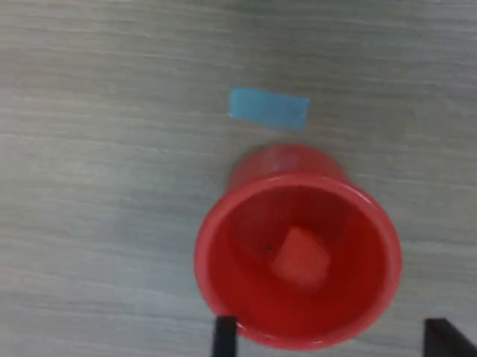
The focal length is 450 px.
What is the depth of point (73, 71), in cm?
25.6
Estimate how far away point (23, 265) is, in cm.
30.7
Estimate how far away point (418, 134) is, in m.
0.259
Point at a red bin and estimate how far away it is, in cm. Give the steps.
Pixel: (298, 315)
Edges: (226, 190), (367, 327)
Apparent span = √((367 - 226)² + (327 - 190)²) = 197 px
Real span ≈ 9.4 cm
Depth = focal length · real span / apparent span = 450 · 9.4 / 197 = 21.5 cm
